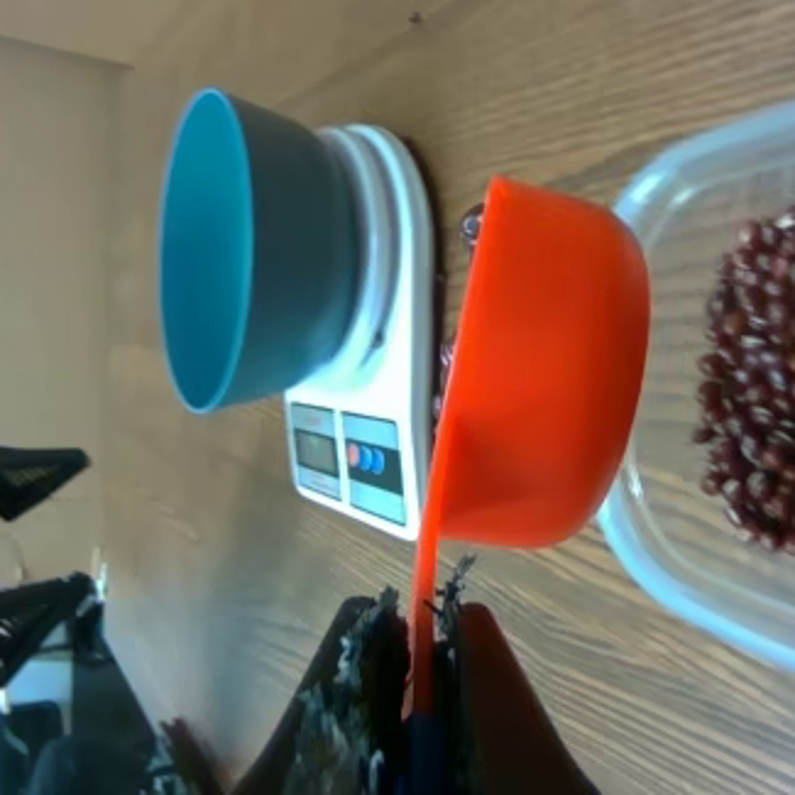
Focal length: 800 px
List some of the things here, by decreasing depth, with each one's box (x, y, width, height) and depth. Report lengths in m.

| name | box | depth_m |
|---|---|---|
| white digital kitchen scale | [284, 125, 151, 416] | 0.433 |
| blue bowl | [159, 88, 198, 325] | 0.341 |

